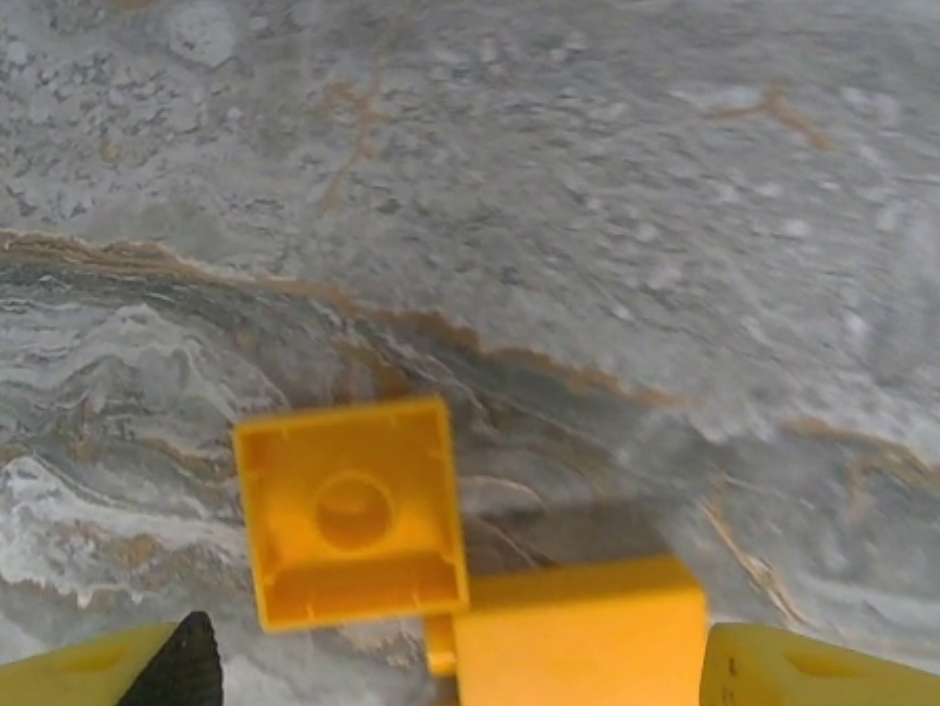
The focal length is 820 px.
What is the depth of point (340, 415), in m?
0.121
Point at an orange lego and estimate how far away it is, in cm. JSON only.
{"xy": [354, 535], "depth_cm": 12.4}
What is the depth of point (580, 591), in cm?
12.7
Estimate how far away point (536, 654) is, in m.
0.123
